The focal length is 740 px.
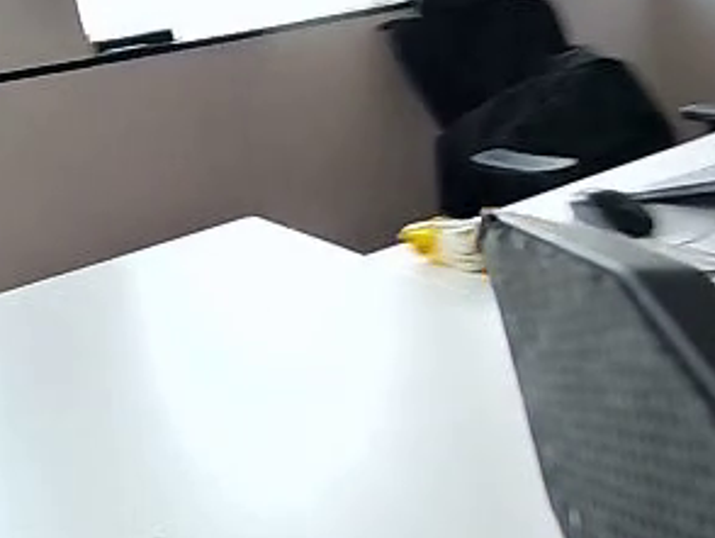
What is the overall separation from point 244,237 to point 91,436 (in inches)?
17.06

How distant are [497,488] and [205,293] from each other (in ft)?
1.327

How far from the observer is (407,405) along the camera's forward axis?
0.546 meters

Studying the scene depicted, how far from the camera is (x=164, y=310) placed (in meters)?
0.738

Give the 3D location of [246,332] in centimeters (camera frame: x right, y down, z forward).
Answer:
(-10.2, 5.8, 67.5)

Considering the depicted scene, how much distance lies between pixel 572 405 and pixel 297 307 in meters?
0.637

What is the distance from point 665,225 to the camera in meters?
0.830

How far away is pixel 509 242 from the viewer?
10.0 cm

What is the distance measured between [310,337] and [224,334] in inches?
3.20

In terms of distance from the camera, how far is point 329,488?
467 mm

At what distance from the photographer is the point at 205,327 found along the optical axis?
2.273 feet

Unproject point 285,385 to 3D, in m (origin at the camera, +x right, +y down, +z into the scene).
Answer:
(-0.057, 0.090, 0.583)

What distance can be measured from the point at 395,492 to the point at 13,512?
241mm

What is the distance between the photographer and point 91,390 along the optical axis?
60.1cm

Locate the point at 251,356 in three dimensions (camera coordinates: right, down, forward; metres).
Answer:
(-0.091, 0.074, 0.629)

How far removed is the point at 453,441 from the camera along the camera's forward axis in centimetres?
50.2

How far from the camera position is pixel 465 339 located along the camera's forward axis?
63.3 cm

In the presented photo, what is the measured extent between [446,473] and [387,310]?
9.41 inches
